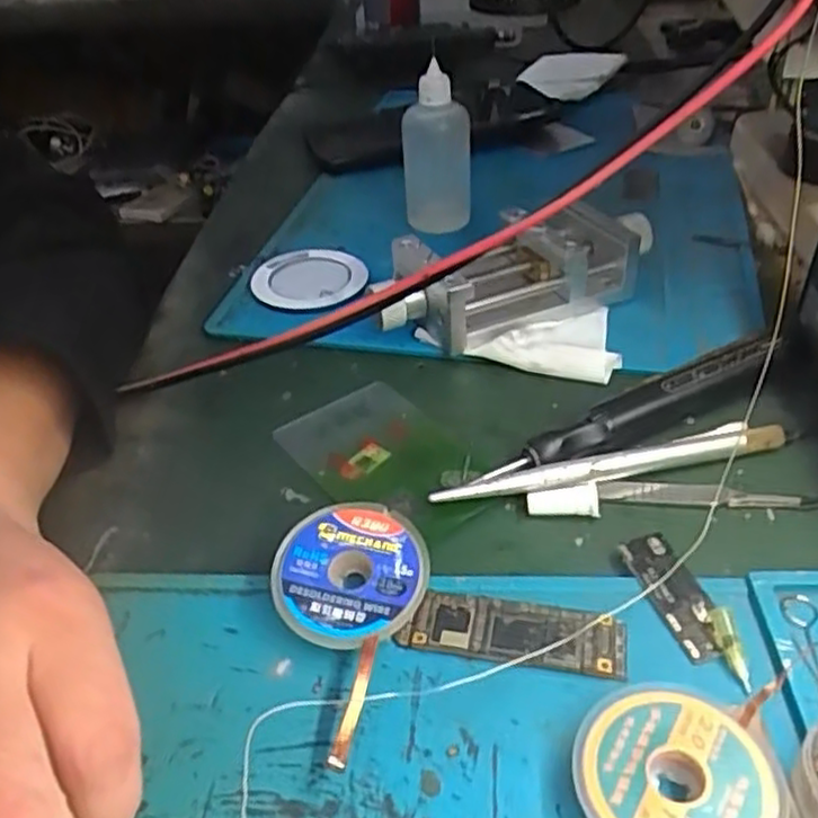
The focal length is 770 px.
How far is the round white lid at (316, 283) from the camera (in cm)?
38.8
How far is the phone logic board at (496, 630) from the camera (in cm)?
22.0
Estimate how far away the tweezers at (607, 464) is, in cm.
27.0
